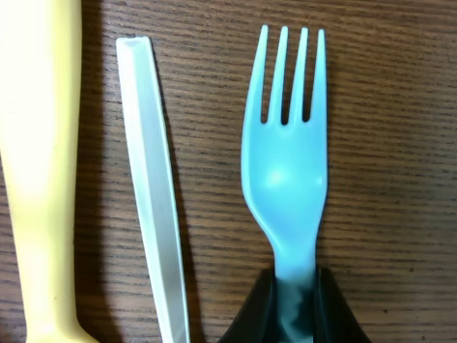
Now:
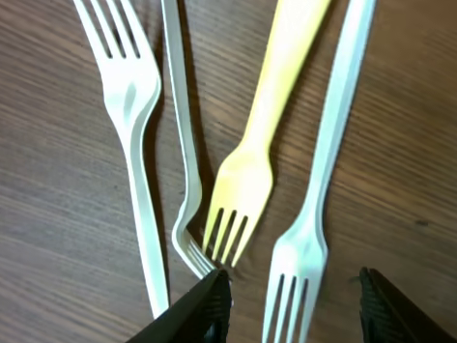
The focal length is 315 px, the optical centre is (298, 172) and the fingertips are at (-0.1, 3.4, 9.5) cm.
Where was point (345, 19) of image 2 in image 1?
[122, 103]
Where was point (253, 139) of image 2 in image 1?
[40, 325]
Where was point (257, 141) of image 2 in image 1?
[46, 327]
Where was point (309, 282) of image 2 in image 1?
out of view
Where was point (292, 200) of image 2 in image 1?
out of view
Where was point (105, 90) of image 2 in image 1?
out of view
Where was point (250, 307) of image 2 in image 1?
out of view
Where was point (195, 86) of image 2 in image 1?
out of view
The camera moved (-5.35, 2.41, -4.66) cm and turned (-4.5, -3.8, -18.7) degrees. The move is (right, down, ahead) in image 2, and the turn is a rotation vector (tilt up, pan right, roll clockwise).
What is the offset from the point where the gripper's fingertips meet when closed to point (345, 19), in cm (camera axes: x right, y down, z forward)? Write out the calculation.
Match in image 1: (122, 103)
Lens distortion: small
With the camera's turn undone = (122, 103) rotated by (4.5, 3.8, 18.7) degrees = (179, 30)
Disparity in x = 179 - 345 = -166 px
Pixels from centre = 179 - 298 = -119 px
Depth = (focal length * move right - pixels from centre * move ahead) / disparity = (315 * (-5.35) - (-119) * (-4.66)) / (-166) = (-1685.25 - 554.54) / (-166) = -2239.79 / (-166) = 13.5 cm
Right of the camera = (x - centre x) * depth / focal length = (345 - 298) * 13.5 / 315 = 2.0 cm
Down from the camera = (y - centre y) * depth / focal length = (19 - 172) * 13.5 / 315 = -6.6 cm
From the fingertips = (right, down, depth) - fingertips = (2.0, -6.6, 13.5) - (-0.1, 3.4, 9.5) = (2.1, -10.0, 4.0) cm
Between the fingers? no
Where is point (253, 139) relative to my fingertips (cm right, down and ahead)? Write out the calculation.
Match in image 1: (40, 325)
Lens distortion: small
With the camera's turn undone = (40, 325) rotated by (4.5, 3.8, 18.7) degrees = (50, 209)
Disparity in x = 50 - 253 = -203 px
Pixels from centre = 50 - 298 = -248 px
Depth = (focal length * move right - pixels from centre * move ahead) / disparity = (315 * (-5.35) - (-248) * (-4.66)) / (-203) = (-1685.25 - 1155.68) / (-203) = -2840.93 / (-203) = 14.0 cm
Right of the camera = (x - centre x) * depth / focal length = (253 - 298) * 14.0 / 315 = -2.0 cm
Down from the camera = (y - centre y) * depth / focal length = (139 - 172) * 14.0 / 315 = -1.5 cm
From the fingertips = (right, down, depth) - fingertips = (-2.0, -1.5, 14.0) - (-0.1, 3.4, 9.5) = (-1.9, -4.9, 4.5) cm
Between the fingers? no
